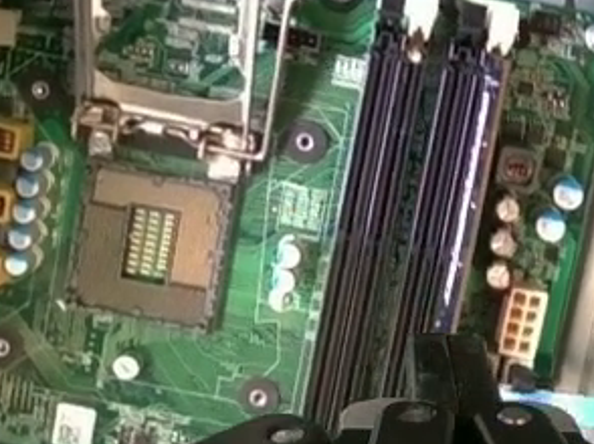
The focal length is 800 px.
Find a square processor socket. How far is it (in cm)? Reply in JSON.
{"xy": [154, 231], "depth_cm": 22.4}
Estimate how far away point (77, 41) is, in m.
0.205
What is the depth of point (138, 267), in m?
0.225
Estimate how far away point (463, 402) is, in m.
0.130
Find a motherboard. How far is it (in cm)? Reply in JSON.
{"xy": [118, 180], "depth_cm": 22.0}
